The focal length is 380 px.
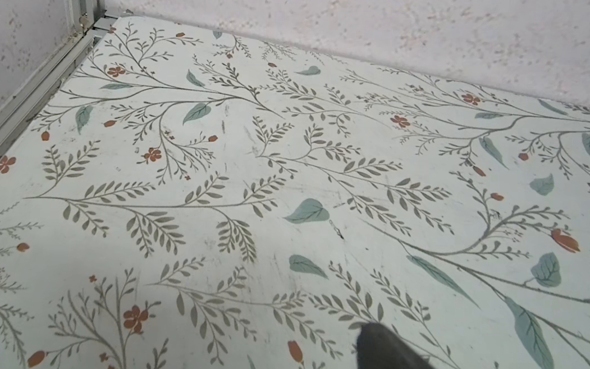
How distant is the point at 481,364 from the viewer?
249mm

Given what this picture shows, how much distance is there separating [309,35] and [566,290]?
298 mm

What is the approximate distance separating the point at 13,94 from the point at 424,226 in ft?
1.214

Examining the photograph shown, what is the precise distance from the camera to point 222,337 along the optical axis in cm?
20.9

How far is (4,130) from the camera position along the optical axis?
10.20 inches

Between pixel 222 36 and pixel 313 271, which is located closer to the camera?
pixel 313 271

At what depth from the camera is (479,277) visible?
286 millimetres

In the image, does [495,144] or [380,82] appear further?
[380,82]

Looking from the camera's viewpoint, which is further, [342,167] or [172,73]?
[172,73]

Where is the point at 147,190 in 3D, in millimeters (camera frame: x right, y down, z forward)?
(-102, 5, 249)

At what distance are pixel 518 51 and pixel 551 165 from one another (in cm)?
14.5

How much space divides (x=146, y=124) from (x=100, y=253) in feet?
0.368

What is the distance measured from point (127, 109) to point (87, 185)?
0.082 metres

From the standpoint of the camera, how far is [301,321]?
0.229 meters

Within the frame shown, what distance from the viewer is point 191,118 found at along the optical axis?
0.305 m

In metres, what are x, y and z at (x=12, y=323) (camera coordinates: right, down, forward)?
(-0.145, 0.070, 0.174)

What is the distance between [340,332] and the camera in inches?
9.18

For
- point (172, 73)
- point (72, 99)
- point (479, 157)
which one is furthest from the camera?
point (479, 157)

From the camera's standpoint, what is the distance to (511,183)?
35.3cm

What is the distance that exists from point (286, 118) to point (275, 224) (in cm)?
10.7

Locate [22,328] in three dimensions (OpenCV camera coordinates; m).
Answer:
(-0.139, 0.072, 0.175)

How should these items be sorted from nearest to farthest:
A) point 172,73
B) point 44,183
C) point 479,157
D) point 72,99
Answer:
point 44,183, point 72,99, point 172,73, point 479,157

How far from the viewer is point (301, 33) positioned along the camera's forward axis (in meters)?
0.445
